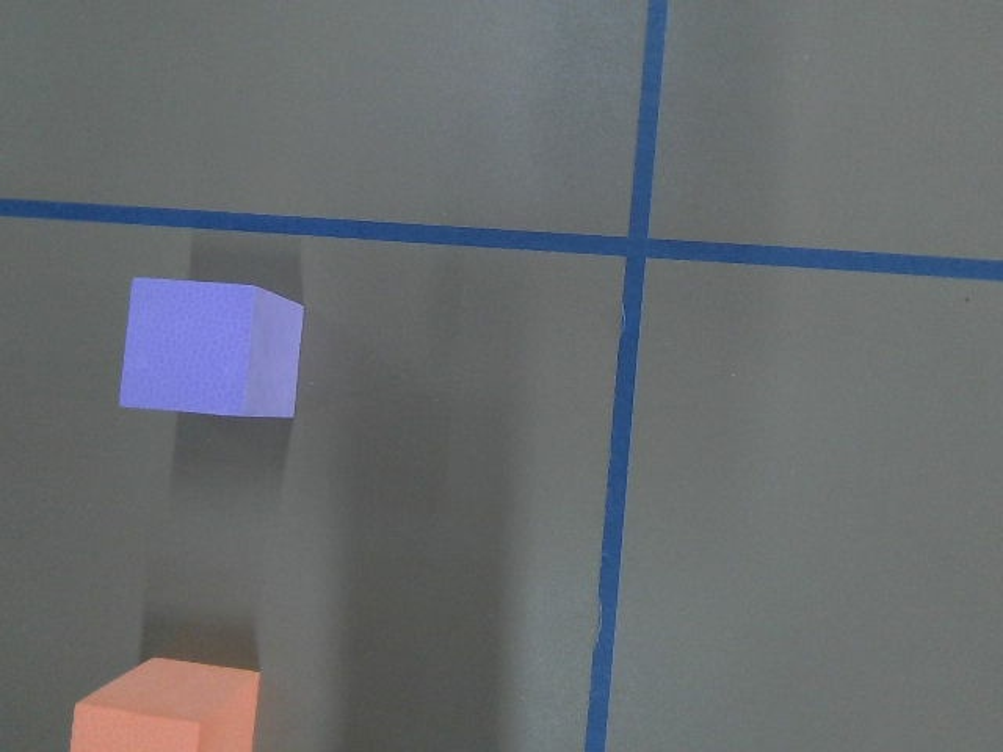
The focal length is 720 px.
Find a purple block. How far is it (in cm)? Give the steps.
Location: (210, 345)
Opposite edges: (126, 341), (298, 355)
Size in the image = √((298 − 126)² + (355 − 341)²) = 173 px
Real size ≈ 8.1 cm
Distance from the camera = focal length × real size ÷ size in the image = 720 × 8.1 ÷ 173 = 33.7 cm
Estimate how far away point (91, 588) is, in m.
0.39
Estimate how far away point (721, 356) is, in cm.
37.0
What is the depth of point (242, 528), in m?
0.39
